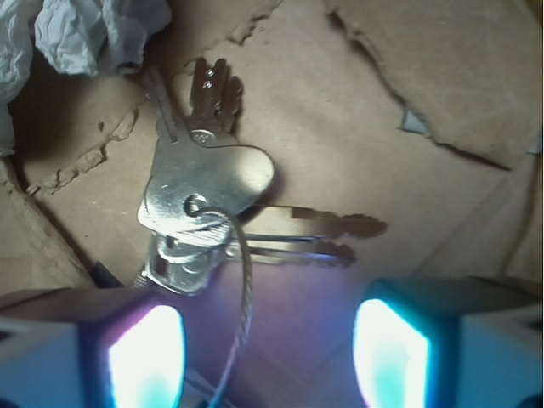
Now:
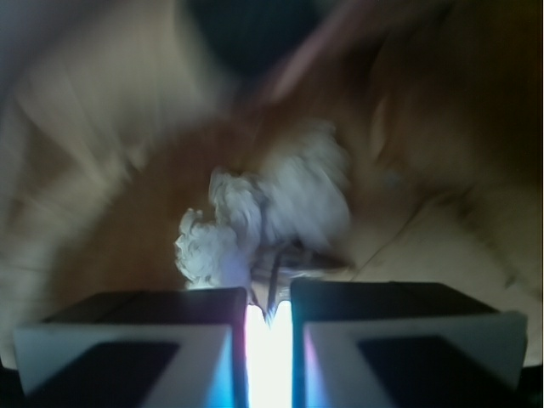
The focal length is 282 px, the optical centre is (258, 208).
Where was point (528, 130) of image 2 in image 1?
out of view
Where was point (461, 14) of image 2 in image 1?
out of view
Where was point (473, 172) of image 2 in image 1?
out of view
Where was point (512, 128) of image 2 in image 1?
out of view
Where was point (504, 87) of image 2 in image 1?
out of view
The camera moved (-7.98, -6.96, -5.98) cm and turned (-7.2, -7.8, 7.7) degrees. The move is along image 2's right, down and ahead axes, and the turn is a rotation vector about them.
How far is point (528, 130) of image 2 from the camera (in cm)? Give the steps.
Same point in image 1: out of view, so can't triangulate
Estimated depth ≈ 11.7 cm
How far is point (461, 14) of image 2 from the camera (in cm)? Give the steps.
Same point in image 1: out of view, so can't triangulate
Estimated depth ≈ 11.1 cm
